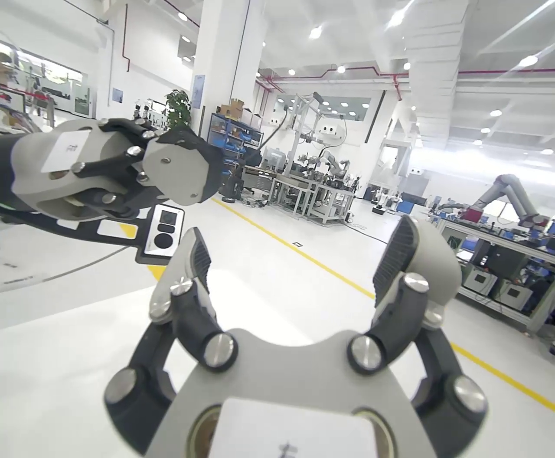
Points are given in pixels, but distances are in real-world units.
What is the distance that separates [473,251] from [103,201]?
12.905ft

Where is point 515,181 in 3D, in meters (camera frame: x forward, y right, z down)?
(2.444, 2.801, -0.417)

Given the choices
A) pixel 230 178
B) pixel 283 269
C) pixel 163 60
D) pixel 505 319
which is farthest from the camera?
pixel 163 60

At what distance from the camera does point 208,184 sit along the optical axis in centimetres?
15.5

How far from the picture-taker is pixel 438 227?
2.580 m

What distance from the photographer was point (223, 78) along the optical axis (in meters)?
4.575

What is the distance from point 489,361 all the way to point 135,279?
2.821m

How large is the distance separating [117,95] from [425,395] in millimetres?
7939

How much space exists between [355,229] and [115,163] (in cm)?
468.2

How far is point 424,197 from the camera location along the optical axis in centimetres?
635.9

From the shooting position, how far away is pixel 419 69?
430.8 centimetres

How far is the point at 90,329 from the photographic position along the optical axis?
1.062 ft

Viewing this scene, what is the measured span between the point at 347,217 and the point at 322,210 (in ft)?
3.348

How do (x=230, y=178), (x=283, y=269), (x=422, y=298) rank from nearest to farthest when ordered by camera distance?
(x=422, y=298) → (x=283, y=269) → (x=230, y=178)

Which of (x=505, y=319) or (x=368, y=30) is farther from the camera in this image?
(x=368, y=30)

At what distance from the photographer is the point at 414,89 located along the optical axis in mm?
4937

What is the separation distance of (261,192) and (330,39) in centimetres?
436.9

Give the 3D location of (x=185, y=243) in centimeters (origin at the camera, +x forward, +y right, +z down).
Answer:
(10.0, -5.6, 1.5)

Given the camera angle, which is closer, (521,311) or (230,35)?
(521,311)

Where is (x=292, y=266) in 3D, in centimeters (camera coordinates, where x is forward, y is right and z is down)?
(215.8, -1.9, 58.1)

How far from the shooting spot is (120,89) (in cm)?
533.0

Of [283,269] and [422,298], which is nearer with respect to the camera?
[422,298]

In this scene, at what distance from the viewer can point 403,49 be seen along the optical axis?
427.7cm
